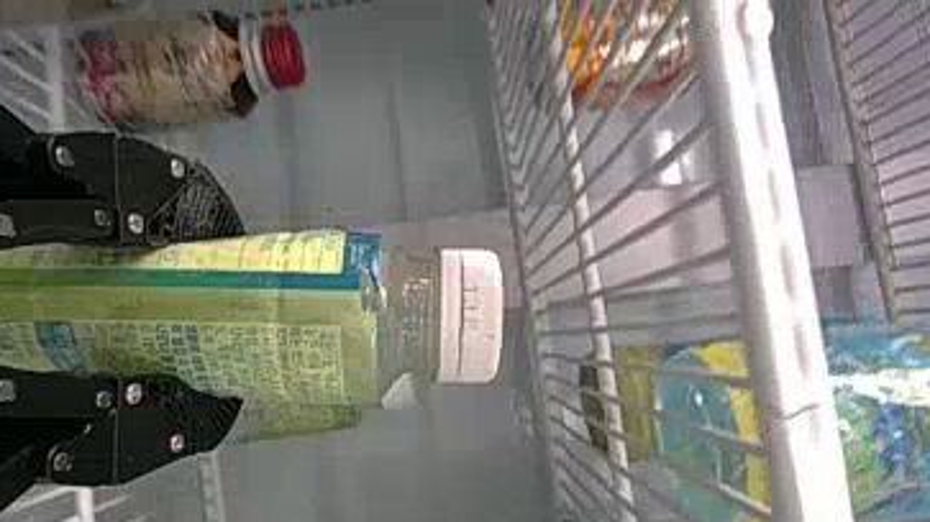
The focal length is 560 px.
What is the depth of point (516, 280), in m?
0.458
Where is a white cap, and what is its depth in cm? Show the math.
Pixel: (470, 287)
Opposite edges: (441, 315), (503, 317)
Apparent size = √((503 − 441)² + (317 − 315)²) = 62 px
Physical size ≈ 1.7 cm
Distance = focal length × physical size ÷ apparent size = 560 × 1.7 ÷ 62 = 15.4 cm
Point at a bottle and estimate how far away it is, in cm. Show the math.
Pixel: (183, 70)
Opposite edges: (78, 81), (304, 57)
Apparent size = √((304 − 78)² + (81 − 57)²) = 227 px
Physical size ≈ 13.3 cm
Distance = focal length × physical size ÷ apparent size = 560 × 13.3 ÷ 227 = 32.8 cm
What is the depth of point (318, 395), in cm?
15.9
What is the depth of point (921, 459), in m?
0.162
